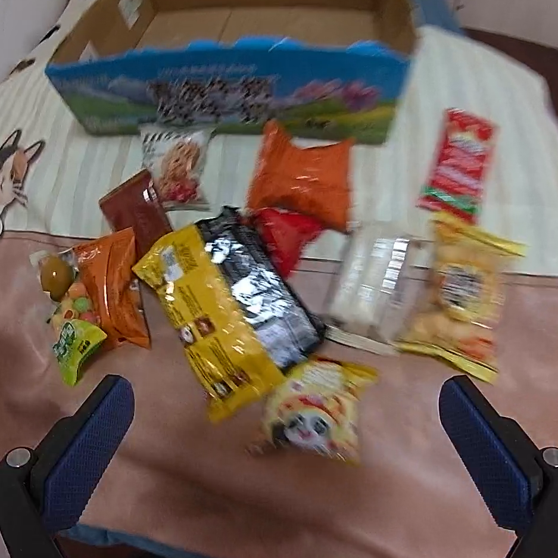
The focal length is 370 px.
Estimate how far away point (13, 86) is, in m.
0.435
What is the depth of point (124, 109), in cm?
33.1
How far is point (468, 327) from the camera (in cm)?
28.6
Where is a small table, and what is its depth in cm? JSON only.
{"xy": [468, 541], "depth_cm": 21.7}
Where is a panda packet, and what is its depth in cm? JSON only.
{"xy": [316, 416], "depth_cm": 26.6}
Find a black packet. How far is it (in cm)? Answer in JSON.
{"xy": [265, 285], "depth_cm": 31.1}
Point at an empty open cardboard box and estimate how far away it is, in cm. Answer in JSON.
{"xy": [259, 29], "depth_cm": 42.4}
